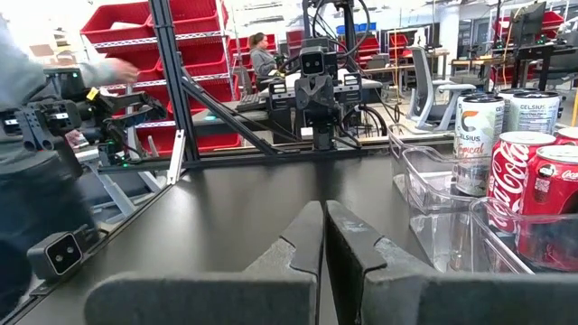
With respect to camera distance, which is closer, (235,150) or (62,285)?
(62,285)

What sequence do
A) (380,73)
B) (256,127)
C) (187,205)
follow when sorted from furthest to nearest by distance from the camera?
(380,73) → (256,127) → (187,205)

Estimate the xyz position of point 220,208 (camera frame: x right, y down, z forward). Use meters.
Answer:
(-0.131, 0.081, 0.543)

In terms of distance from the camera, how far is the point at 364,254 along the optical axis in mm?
67

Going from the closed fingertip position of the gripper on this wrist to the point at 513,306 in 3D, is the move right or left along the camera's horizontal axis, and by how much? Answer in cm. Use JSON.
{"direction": "right", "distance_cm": 1.6}

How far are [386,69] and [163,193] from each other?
5.106 metres

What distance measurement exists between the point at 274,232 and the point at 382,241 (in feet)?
1.255

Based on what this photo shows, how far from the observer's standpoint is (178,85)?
71.4cm

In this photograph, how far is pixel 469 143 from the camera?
0.450 meters

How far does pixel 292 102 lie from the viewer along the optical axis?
0.612 m

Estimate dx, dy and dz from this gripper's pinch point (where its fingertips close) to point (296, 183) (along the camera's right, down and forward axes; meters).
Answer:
(-0.001, 0.022, 0.509)

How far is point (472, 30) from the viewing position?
4.357 meters

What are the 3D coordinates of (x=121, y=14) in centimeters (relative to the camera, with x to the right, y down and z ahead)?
(-139.3, -122.0, 237.9)

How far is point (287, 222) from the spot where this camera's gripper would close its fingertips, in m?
0.367

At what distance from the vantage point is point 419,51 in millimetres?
2350

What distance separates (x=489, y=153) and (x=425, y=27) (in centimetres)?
512.2

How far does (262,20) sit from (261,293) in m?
5.202

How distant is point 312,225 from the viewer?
83 mm

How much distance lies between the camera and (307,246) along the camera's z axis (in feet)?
0.230

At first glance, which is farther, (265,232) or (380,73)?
(380,73)

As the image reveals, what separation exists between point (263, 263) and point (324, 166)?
64.3 centimetres

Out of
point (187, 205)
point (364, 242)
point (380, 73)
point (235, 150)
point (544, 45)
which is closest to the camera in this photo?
point (364, 242)

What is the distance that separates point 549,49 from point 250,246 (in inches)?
182.96

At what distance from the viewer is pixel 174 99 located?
0.725m

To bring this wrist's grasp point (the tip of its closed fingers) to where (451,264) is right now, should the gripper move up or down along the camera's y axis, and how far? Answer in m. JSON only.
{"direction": "down", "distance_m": 0.098}

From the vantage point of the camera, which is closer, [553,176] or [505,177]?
[553,176]

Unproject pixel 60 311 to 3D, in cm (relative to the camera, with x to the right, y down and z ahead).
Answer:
(-26.1, 16.6, 32.8)
